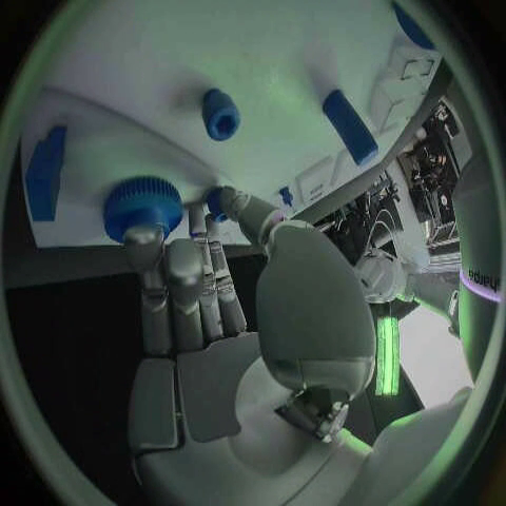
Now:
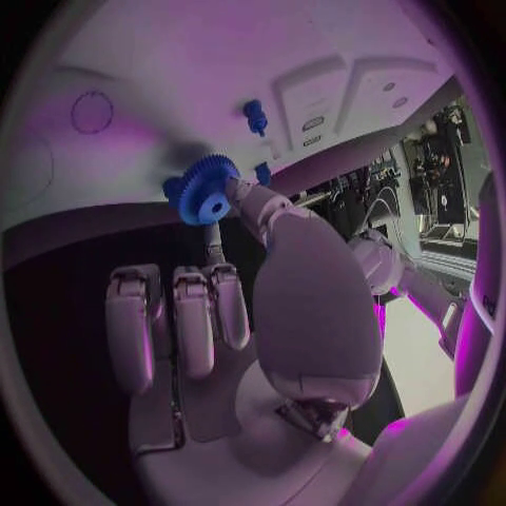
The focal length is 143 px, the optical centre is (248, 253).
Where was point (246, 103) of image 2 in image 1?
[281, 186]
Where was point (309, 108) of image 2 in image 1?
[314, 181]
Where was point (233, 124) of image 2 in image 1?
[272, 196]
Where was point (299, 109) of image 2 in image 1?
[309, 183]
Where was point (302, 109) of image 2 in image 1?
[310, 183]
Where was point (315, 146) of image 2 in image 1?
[319, 196]
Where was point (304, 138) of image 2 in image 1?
[311, 195]
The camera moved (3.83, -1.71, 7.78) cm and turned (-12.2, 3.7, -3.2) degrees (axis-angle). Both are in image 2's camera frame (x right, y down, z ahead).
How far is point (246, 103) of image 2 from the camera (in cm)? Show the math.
Same point in image 1: (281, 186)
Lens distortion: too large to triangulate
Depth by eye ≈ 8.1 cm
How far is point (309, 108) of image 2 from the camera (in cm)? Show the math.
Same point in image 1: (314, 181)
Lens distortion: too large to triangulate
Depth by eye ≈ 8.9 cm
